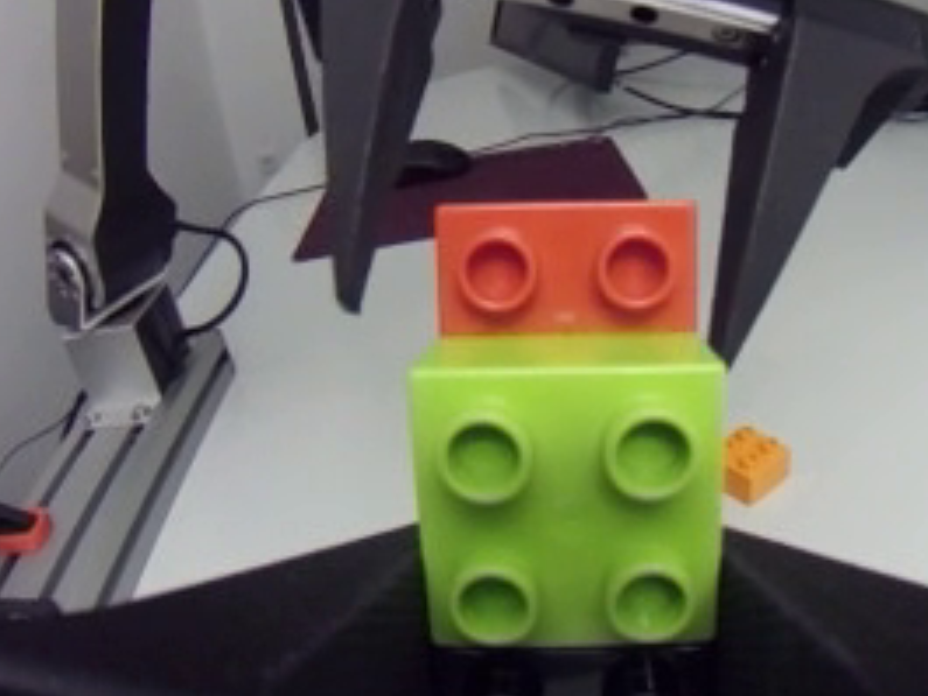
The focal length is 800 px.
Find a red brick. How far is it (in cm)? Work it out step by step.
Location: (572, 267)
Edges: (436, 270), (699, 265)
Size in the image = sqrt((699 - 436)^2 + (270 - 265)^2) = 263 px
Real size: about 3.3 cm
Depth = focal length * real size / size in the image = 800 * 3.3 / 263 = 10.0 cm
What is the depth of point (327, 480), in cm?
43.6
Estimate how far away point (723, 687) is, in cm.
8.2
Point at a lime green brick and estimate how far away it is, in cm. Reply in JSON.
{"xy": [569, 494], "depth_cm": 8.2}
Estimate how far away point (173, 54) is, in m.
2.26
